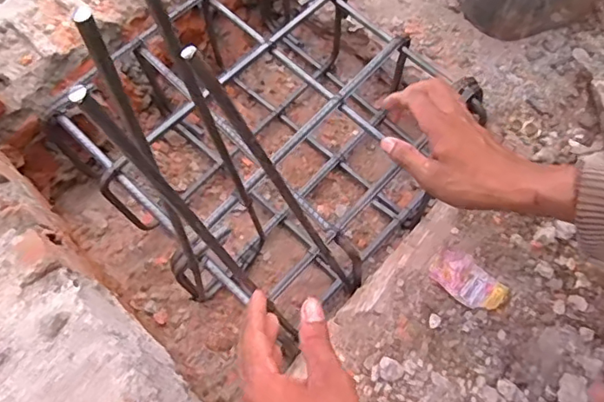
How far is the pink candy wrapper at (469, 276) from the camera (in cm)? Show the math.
Opposite edges: (437, 257), (498, 308)
True size ≈ 9.1 cm
Size in the image = √((498 − 437)² + (308 − 257)²) = 80 px
Focal length ≈ 540 px
Distance from the camera = focal length × true size ÷ size in the image = 540 × 9.1 ÷ 80 = 61.4 cm
